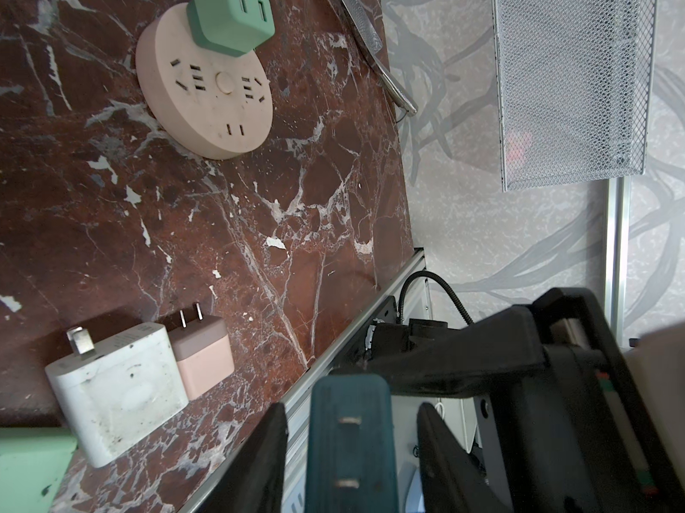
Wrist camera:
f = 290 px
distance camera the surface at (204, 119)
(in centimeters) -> 22.1
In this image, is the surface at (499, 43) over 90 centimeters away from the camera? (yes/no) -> No.
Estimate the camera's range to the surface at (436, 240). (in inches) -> 27.1
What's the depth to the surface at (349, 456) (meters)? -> 0.084
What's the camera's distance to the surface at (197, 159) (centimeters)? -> 24.7
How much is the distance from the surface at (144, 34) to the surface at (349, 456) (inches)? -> 10.8
